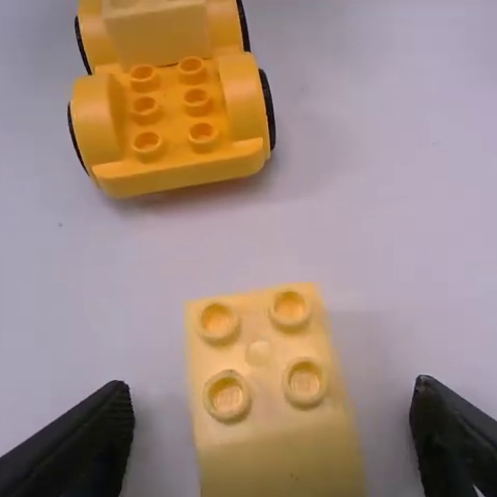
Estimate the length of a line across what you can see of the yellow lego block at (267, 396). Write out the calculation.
Real span ≈ 3.2 cm
Opposite edges: (190, 407), (344, 387)
Apparent span = √((344 − 190)² + (407 − 387)²) = 155 px
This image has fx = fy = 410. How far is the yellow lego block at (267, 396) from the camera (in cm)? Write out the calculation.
Depth = focal length × real span / apparent span = 410 × 3.2 / 155 = 8.5 cm
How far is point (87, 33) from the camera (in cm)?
13.4
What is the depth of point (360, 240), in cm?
12.6
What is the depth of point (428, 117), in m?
0.152
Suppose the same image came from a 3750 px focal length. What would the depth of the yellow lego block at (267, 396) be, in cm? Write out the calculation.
Depth = focal length × real span / apparent span = 3750 × 3.2 / 155 = 77.4 cm
